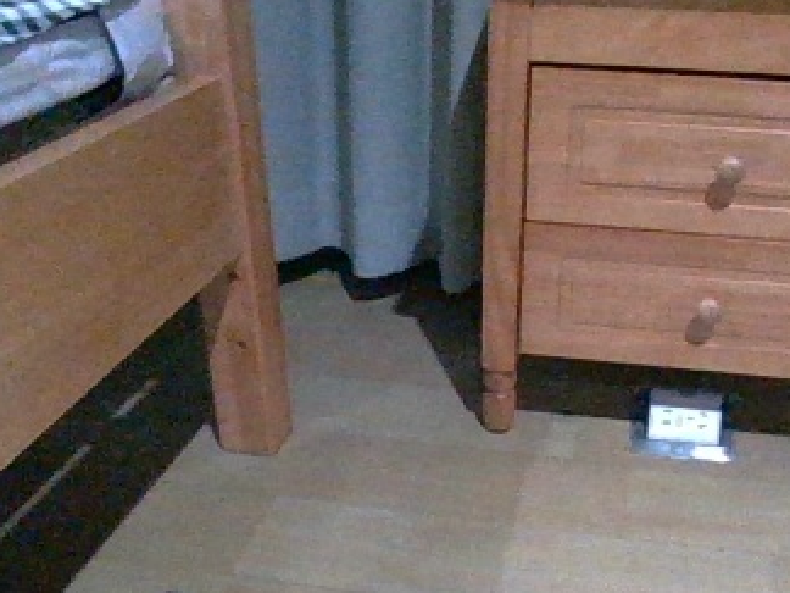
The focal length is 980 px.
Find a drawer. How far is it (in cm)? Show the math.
Location: (637, 150)
Edge pixels: (736, 236), (747, 80)
Span in pixels = sqrt((747 - 736)**2 + (236 - 80)**2) = 156 px
Physical span ~ 14.0 cm
Depth = focal length * physical span / span in pixels = 980 * 14.0 / 156 = 87.9 cm
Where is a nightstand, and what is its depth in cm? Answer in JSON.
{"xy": [747, 135], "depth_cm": 87.5}
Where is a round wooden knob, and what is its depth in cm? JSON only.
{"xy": [708, 313], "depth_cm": 96.3}
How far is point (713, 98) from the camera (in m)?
0.864
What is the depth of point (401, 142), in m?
1.207
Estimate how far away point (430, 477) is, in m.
1.028
